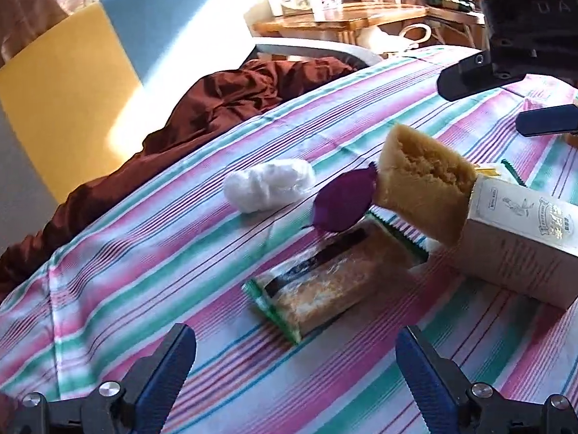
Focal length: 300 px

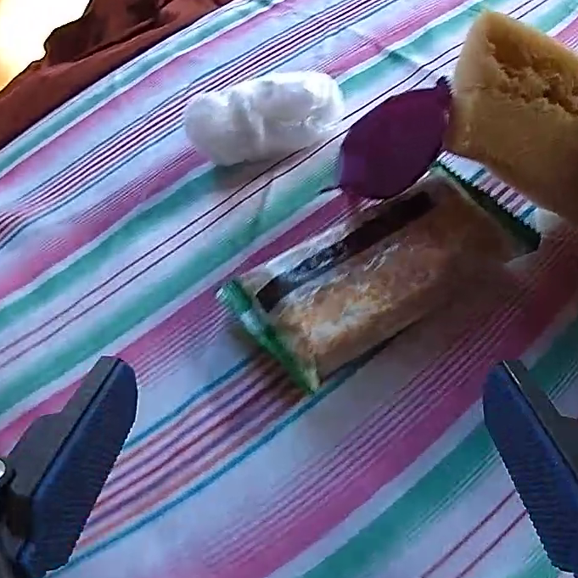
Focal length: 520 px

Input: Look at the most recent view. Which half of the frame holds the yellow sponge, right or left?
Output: right
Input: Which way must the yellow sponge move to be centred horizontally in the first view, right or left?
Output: left
